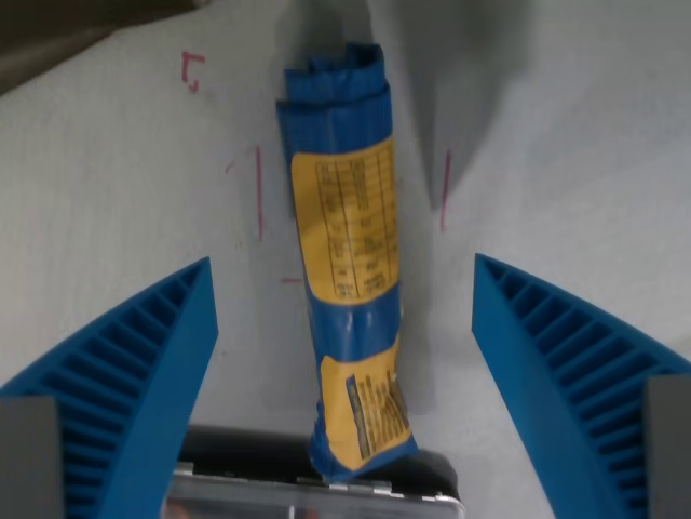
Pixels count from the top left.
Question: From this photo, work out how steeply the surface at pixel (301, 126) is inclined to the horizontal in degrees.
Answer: 47°.

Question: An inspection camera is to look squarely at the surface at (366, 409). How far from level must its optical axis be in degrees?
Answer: 81°.

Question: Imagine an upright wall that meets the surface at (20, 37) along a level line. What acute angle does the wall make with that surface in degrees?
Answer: 74°.

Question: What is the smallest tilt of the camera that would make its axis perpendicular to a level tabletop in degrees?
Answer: 24°.

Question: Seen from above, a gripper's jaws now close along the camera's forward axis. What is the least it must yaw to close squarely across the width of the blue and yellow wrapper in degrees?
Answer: 84°.

